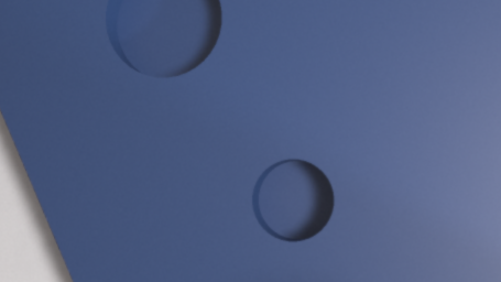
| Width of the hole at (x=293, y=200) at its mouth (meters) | 0.02 |
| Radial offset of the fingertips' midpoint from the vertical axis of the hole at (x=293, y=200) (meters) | 0.04 |
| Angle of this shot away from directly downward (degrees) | 11 |
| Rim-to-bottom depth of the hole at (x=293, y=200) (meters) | 0.01 |
